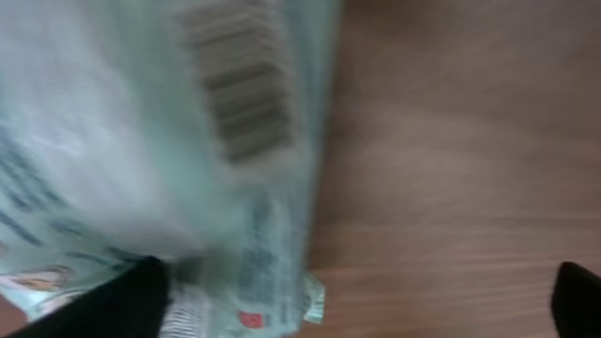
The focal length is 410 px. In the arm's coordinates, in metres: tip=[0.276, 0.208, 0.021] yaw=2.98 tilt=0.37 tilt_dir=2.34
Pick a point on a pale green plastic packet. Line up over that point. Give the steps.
Pale green plastic packet: at (148, 17)
Where the gripper would land: (324, 177)
Gap right in the image: about -0.033 m
Gap up in the image: about 0.054 m
Image right, in the arm's axes = (cos(yaw), sin(yaw)) = (cos(2.98), sin(2.98)) = (-0.987, 0.161)
Image up, in the arm's axes = (-sin(yaw), cos(yaw)) = (-0.161, -0.987)
Move = gap right * image right + gap up * image up = -0.033 * (-0.987, 0.161) + 0.054 * (-0.161, -0.987) = (0.024, -0.059) m
Target = tip + move = (0.276, 0.208) + (0.024, -0.059) = (0.300, 0.149) m
Length of the move = sqrt(0.024^2 + (-0.059)^2) = 0.064 m
Lined up before moving (within 0.02 m)? 0.064 >= 0.02, so no
